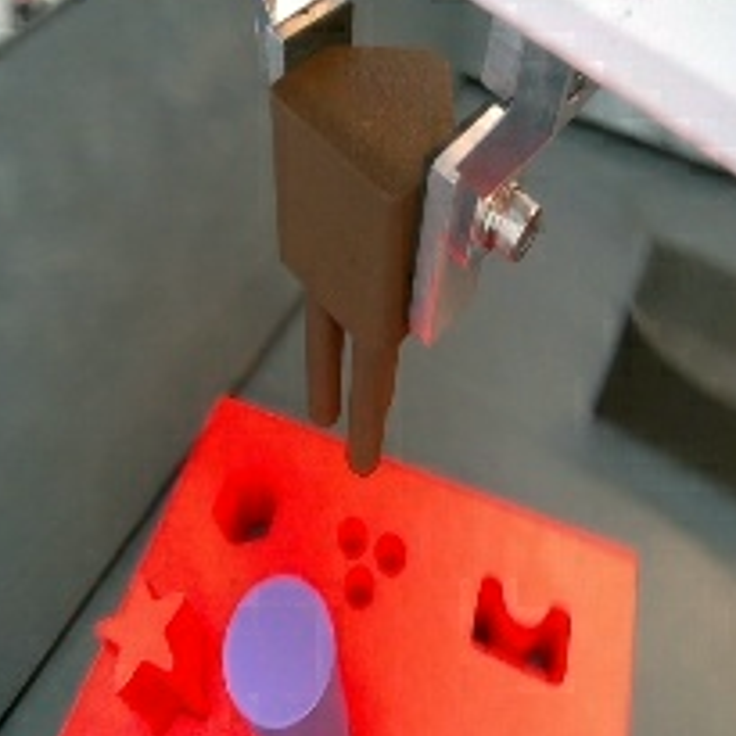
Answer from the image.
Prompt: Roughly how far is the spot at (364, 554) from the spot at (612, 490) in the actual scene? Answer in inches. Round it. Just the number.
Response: 7

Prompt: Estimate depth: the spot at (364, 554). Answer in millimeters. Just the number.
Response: 283

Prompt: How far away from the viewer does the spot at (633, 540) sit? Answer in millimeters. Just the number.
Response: 336

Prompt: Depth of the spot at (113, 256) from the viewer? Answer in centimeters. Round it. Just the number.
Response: 34

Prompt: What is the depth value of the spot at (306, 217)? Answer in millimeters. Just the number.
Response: 133

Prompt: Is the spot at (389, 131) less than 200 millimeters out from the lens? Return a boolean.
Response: True

